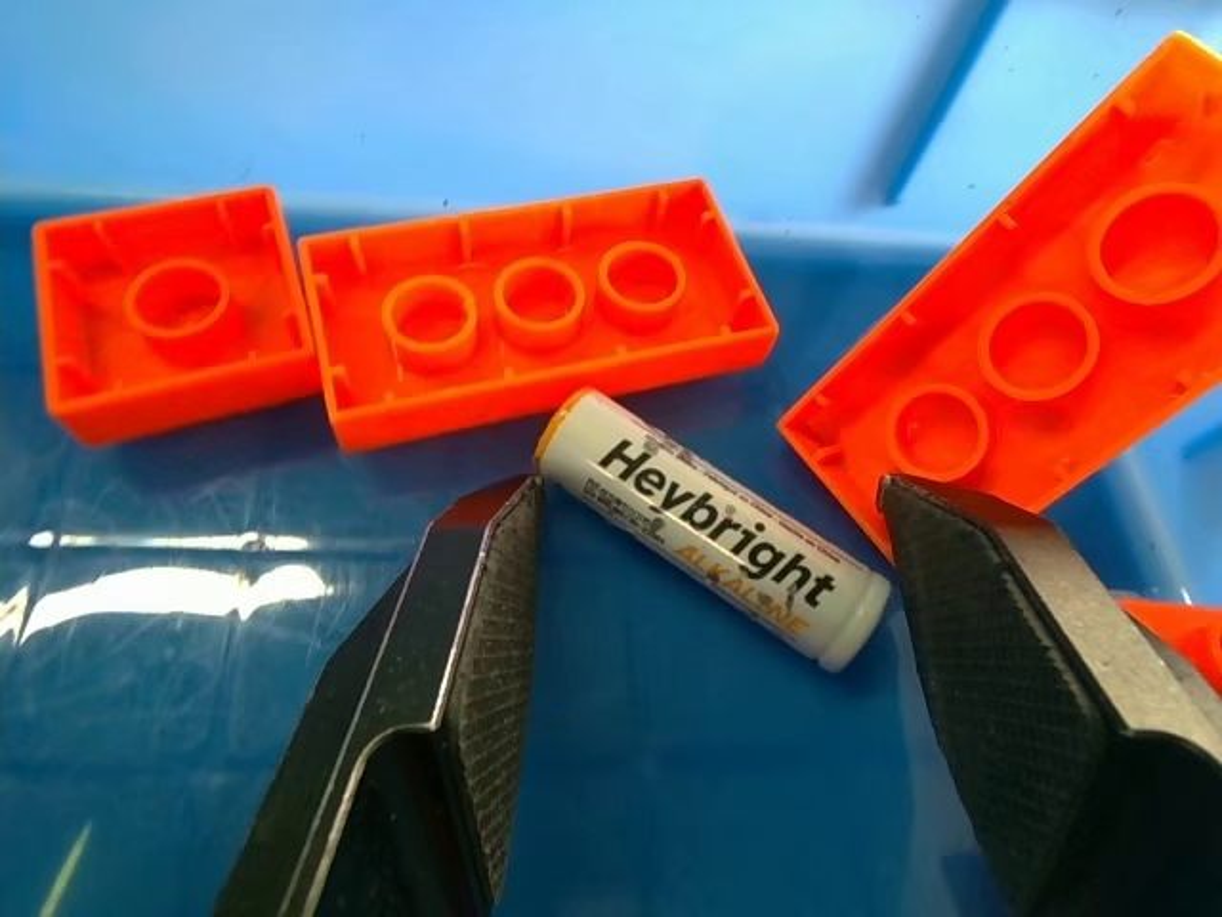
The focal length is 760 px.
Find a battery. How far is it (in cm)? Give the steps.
Location: (821, 600)
Opposite edges: (551, 420), (870, 633)
Size in pixels = √((870 - 551)² + (633 - 420)²) = 384 px
Real size ≈ 5.1 cm
Distance from the camera = focal length × real size / size in pixels = 760 × 5.1 / 384 = 10.1 cm
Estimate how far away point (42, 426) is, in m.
0.104
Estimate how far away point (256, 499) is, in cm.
10.3
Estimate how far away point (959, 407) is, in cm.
10.0
